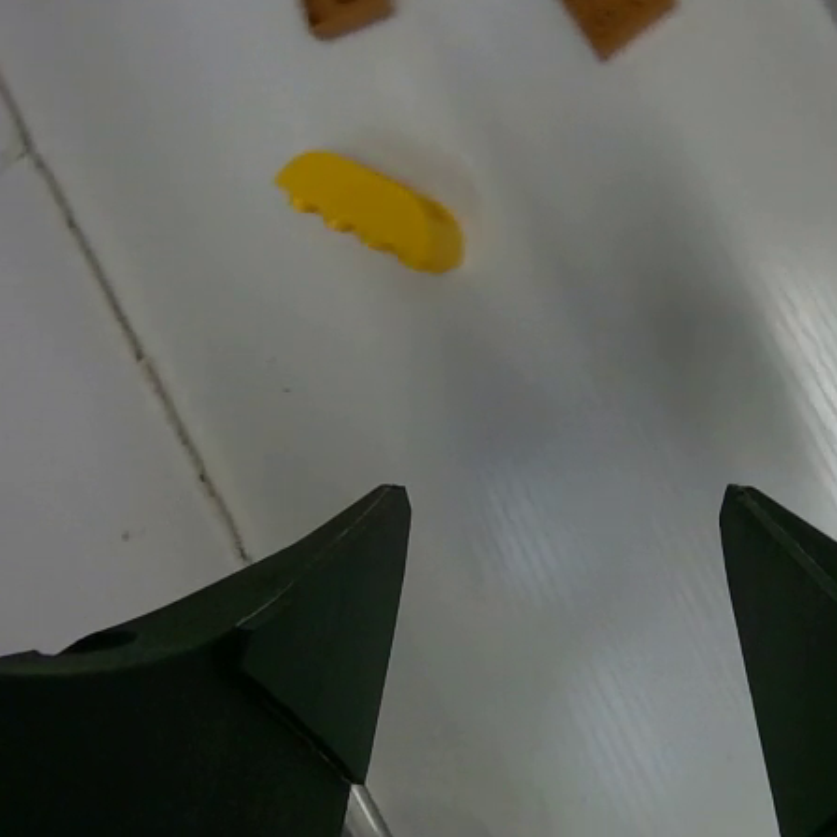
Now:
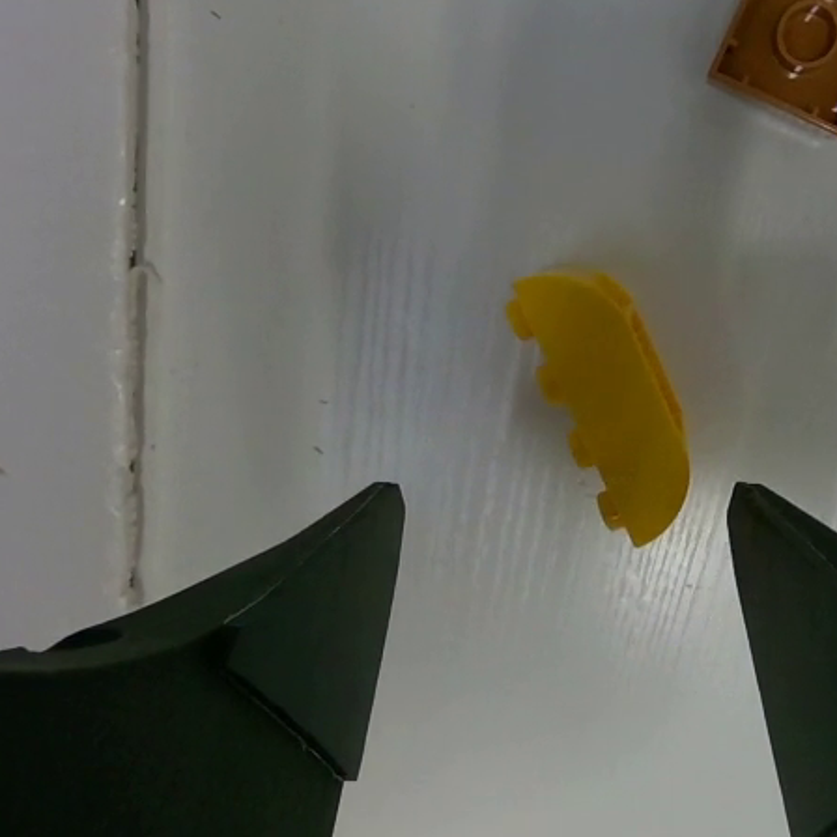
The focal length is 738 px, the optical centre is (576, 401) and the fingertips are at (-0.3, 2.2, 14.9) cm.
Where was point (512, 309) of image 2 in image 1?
[293, 202]
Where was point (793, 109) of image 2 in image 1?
[360, 26]
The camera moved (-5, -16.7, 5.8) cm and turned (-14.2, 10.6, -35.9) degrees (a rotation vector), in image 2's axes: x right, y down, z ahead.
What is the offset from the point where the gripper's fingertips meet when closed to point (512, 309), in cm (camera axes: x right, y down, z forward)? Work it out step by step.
In image 1: (293, 202)
Lens distortion: small
Without the rotation = (293, 202) rotated by (14.2, -10.6, 35.9) degrees = (359, -241)
Shift in y = -241 − 309 = -550 px
Pixels from centre = -241 − 401 = -642 px
Depth = (focal length × move down − pixels from centre × move ahead) ÷ shift = (738 × (-16.7) − (-642) × 5.8) ÷ (-550) = (-12324.6 − (-3723.6)) ÷ (-550) = -8601 ÷ (-550) = 15.6 cm
Right of the camera = (x − centre x) × depth ÷ focal length = (512 − 576) × 15.6 ÷ 738 = -1.4 cm
Down from the camera = (y − centre y) × depth ÷ focal length = (309 − 401) × 15.6 ÷ 738 = -1.9 cm
From the fingertips = (right, down, depth) − fingertips = (-1.4, -1.9, 15.6) − (-0.3, 2.2, 14.9) = (-1.1, -4.1, 0.7) cm
Between the fingers? no
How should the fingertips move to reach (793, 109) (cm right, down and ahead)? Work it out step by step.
In image 1: (360, 26)
Lens distortion: small
Without the rotation = (360, 26) rotated by (14.2, -10.6, 35.9) degrees = (554, -382)
Shift in y = -382 − 109 = -491 px
Pixels from centre = -382 − 401 = -783 px
Depth = (focal length × move down − pixels from centre × move ahead) ÷ shift = (738 × (-16.7) − (-783) × 5.8) ÷ (-491) = (-12324.6 − (-4541.4)) ÷ (-491) = -7783.2 ÷ (-491) = 15.9 cm
Right of the camera = (x − centre x) × depth ÷ focal length = (793 − 576) × 15.9 ÷ 738 = 4.7 cm
Down from the camera = (y − centre y) × depth ÷ focal length = (109 − 401) × 15.9 ÷ 738 = -6.3 cm
From the fingertips = (right, down, depth) − fingertips = (4.7, -6.3, 15.9) − (-0.3, 2.2, 14.9) = (5.0, -8.5, 1.0) cm
Between the fingers? no
